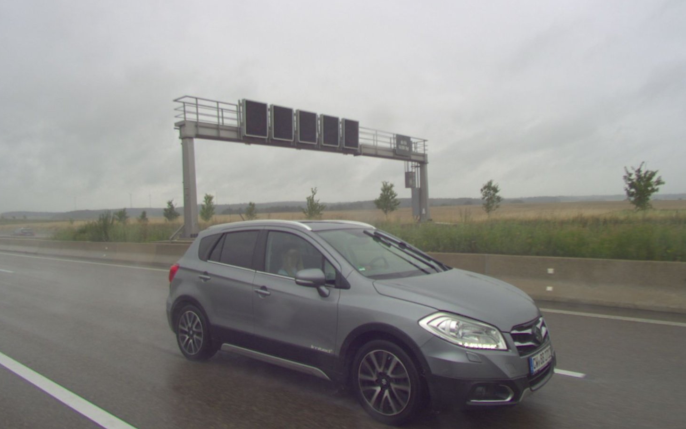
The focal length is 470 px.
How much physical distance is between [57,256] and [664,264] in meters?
27.5

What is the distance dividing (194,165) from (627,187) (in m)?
27.8

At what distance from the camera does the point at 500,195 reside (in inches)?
1447

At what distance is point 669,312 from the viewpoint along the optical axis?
822 cm

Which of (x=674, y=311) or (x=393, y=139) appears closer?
(x=674, y=311)

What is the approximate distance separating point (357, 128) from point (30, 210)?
79.4 feet

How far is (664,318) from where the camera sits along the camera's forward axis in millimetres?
8240

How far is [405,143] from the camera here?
1256 inches

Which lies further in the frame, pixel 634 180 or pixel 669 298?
pixel 634 180

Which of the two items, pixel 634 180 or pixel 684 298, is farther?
pixel 634 180

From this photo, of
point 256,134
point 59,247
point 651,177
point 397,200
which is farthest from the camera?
point 397,200

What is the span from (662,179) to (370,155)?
18737 mm

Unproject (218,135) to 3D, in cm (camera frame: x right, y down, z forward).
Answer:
(-541, -331, 2012)

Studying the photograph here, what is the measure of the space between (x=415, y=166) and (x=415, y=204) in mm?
2666

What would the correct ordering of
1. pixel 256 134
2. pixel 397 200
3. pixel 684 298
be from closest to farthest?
pixel 684 298, pixel 256 134, pixel 397 200

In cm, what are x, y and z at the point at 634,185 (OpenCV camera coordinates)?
(1847, -178, 3086)

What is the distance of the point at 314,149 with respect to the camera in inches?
971

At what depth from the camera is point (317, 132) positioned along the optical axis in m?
24.7

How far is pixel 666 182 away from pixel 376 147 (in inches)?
729

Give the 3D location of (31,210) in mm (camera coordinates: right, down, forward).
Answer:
(-2587, -30, 3787)

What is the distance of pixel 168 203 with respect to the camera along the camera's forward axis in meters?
68.7

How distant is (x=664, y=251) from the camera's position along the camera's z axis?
342 inches

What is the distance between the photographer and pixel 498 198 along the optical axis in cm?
3711
